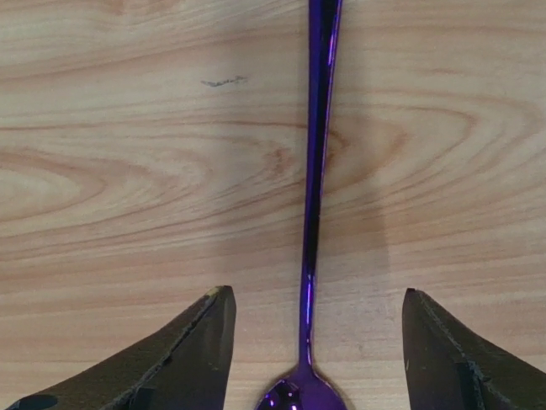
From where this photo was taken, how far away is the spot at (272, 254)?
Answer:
17.4 centimetres
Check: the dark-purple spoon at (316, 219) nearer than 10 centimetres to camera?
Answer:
nope
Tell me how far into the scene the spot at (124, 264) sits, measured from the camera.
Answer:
18.8 centimetres
